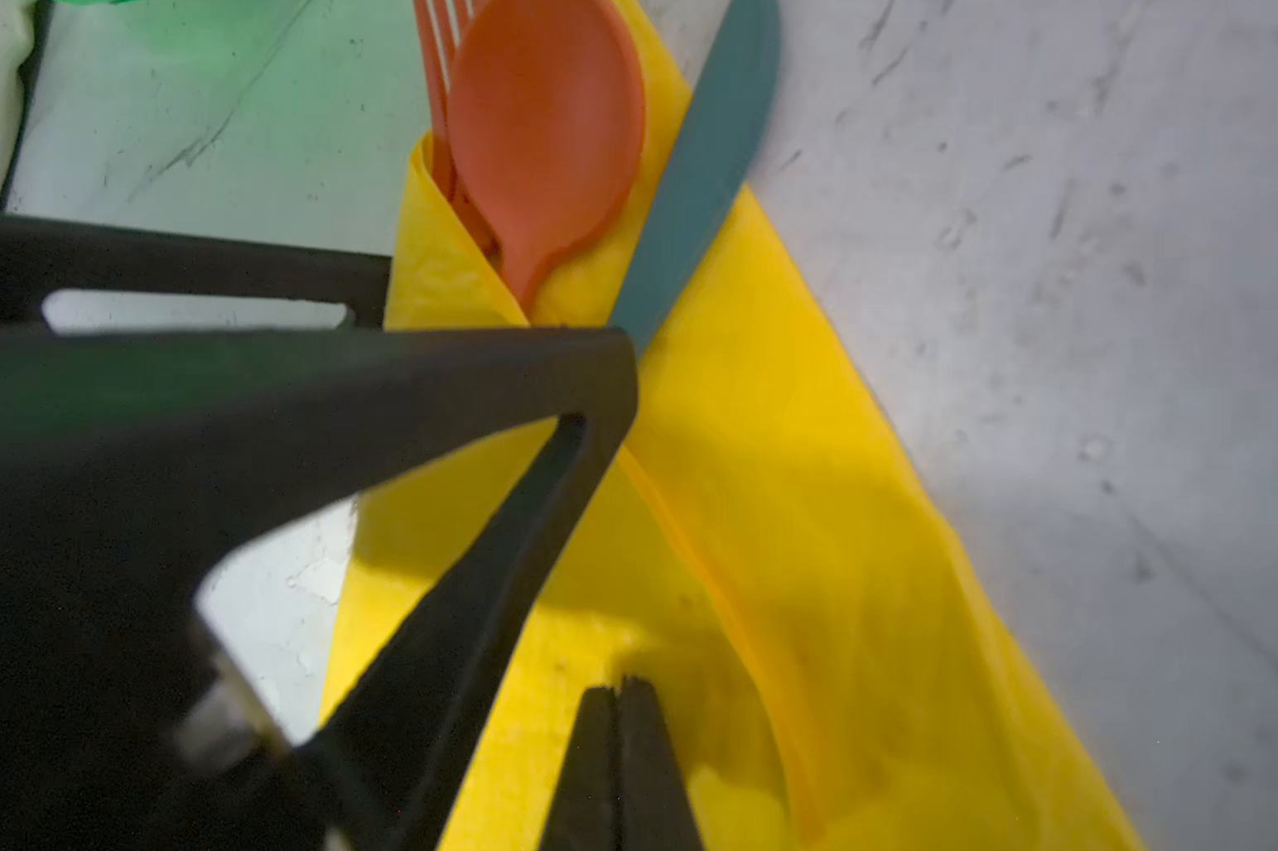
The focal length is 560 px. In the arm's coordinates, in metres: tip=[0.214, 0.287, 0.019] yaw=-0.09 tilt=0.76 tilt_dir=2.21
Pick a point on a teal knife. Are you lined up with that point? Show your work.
Teal knife: pixel (719, 135)
Going straight down, the gripper lands at: (628, 698)
Offset right in the picture: about 0.020 m
Offset up in the picture: about 0.090 m
Picture right, in the arm's axes = (cos(yaw), sin(yaw)) = (cos(-0.09), sin(-0.09)) = (0.996, -0.090)
Picture up, in the arm's axes = (-sin(yaw), cos(yaw)) = (0.090, 0.996)
Move = offset right * picture right + offset up * picture up = 0.020 * (0.996, -0.090) + 0.090 * (0.090, 0.996) = (0.028, 0.088) m
Target = tip + move = (0.214, 0.287) + (0.028, 0.088) = (0.242, 0.375) m
Length of the move = sqrt(0.028^2 + 0.088^2) = 0.092 m
Lined up (within 0.02 m)? 0.092 >= 0.02, so no
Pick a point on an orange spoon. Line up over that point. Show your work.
Orange spoon: pixel (548, 87)
Going straight down, the gripper lands at: (628, 698)
Offset right in the picture: about -0.006 m
Offset up in the picture: about 0.100 m
Picture right, in the arm's axes = (cos(yaw), sin(yaw)) = (cos(-0.09), sin(-0.09)) = (0.996, -0.090)
Picture up, in the arm's axes = (-sin(yaw), cos(yaw)) = (0.090, 0.996)
Move = offset right * picture right + offset up * picture up = -0.006 * (0.996, -0.090) + 0.100 * (0.090, 0.996) = (0.003, 0.100) m
Target = tip + move = (0.214, 0.287) + (0.003, 0.100) = (0.217, 0.387) m
Length of the move = sqrt(0.003^2 + 0.100^2) = 0.100 m
Lined up already (within 0.02 m)? 0.100 >= 0.02, so no
